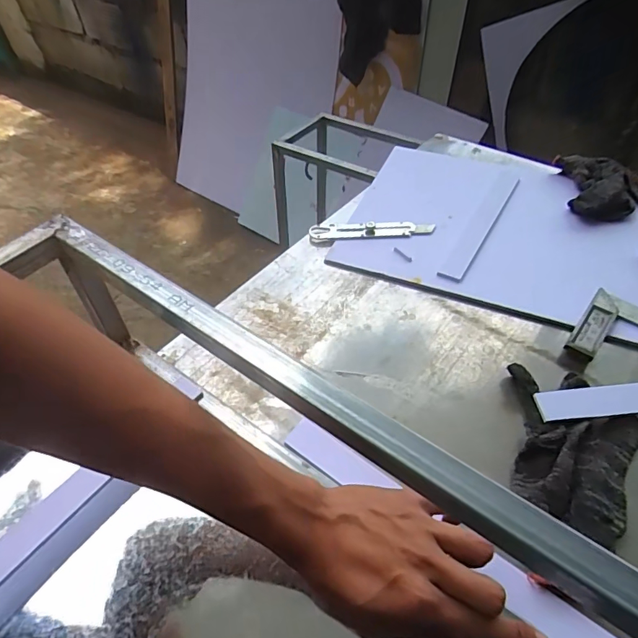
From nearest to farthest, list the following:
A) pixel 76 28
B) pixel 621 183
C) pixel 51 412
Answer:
pixel 51 412 → pixel 621 183 → pixel 76 28

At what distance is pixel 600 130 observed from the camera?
1080mm

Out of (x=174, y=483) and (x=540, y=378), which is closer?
(x=174, y=483)

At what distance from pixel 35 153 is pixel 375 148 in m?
1.695

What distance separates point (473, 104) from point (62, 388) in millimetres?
1306

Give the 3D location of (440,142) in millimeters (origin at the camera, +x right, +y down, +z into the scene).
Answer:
(194, -281, 729)

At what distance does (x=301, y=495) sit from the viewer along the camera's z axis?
300 millimetres

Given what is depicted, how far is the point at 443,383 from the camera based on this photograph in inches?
17.06

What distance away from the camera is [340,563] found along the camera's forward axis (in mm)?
282

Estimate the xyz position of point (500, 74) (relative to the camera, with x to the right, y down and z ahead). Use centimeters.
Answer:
(46.1, -62.3, 116.2)

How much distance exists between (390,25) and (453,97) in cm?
26.6

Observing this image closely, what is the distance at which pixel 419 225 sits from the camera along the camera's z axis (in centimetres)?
57.5

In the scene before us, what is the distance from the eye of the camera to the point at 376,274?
0.532m

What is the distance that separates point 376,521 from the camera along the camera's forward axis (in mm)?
301

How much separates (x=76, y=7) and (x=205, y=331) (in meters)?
2.500

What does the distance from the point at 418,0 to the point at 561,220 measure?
0.964 meters

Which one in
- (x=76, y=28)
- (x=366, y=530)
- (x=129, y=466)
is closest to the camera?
(x=129, y=466)

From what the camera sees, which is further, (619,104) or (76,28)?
(76,28)

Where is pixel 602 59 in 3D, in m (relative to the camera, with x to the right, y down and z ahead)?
(0.622, -0.570, 1.002)

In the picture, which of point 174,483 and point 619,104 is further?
point 619,104

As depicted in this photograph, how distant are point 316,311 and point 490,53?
3.354ft

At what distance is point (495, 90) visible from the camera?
3.910 feet

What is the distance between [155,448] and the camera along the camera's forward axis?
258 mm
